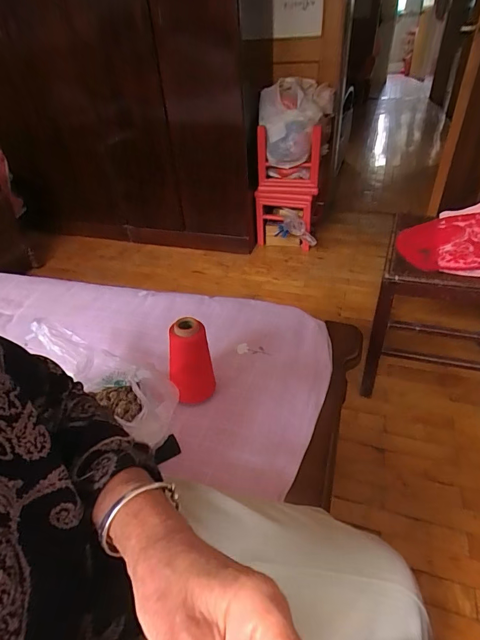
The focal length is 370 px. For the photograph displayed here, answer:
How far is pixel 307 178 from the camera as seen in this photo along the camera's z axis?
5.120 ft

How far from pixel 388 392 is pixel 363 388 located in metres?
0.077

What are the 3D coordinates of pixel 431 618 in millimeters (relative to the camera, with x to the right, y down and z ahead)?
(393, 611, 758)

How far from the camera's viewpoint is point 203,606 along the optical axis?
191mm

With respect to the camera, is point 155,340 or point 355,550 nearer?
point 355,550

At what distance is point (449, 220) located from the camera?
1014 mm

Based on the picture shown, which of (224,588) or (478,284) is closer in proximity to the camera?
(224,588)

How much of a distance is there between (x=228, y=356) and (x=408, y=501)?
2.015ft

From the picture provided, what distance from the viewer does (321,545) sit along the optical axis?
15.81 inches

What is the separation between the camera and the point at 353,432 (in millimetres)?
1071

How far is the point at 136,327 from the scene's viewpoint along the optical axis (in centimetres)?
82.1

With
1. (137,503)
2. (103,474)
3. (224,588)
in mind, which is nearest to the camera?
(224,588)

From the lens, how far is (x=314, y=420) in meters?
0.658

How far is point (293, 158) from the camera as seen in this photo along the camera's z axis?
4.975 ft

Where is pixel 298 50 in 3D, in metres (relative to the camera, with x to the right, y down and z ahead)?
(0.209, -0.975, 1.338)

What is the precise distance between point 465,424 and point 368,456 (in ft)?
0.973

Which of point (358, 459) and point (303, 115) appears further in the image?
point (303, 115)

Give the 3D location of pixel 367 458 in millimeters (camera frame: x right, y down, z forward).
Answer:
(352, 380, 1020)

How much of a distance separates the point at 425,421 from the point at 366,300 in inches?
21.54

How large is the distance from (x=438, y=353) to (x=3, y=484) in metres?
1.027

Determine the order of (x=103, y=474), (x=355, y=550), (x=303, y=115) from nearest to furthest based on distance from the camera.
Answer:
(x=103, y=474) → (x=355, y=550) → (x=303, y=115)

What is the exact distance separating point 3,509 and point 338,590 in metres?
0.319

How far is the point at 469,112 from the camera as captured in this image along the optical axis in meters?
1.581
